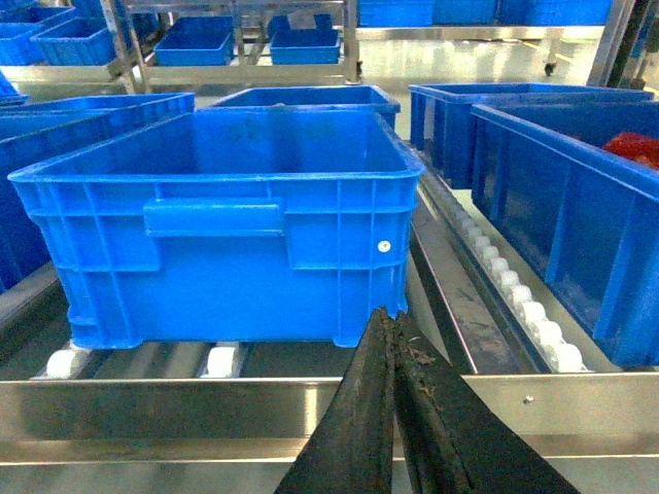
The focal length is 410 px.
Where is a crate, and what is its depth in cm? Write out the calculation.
Pixel: (227, 226)
Edge pixels: (41, 228), (410, 225)
Apparent span = √((410 − 41)² + (228 − 225)²) = 369 px
Physical span ≈ 29.1 cm
Depth = focal length × physical span / apparent span = 410 × 29.1 / 369 = 32.3 cm
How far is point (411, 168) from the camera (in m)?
0.312
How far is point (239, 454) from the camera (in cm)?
32.5
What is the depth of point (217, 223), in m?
0.303
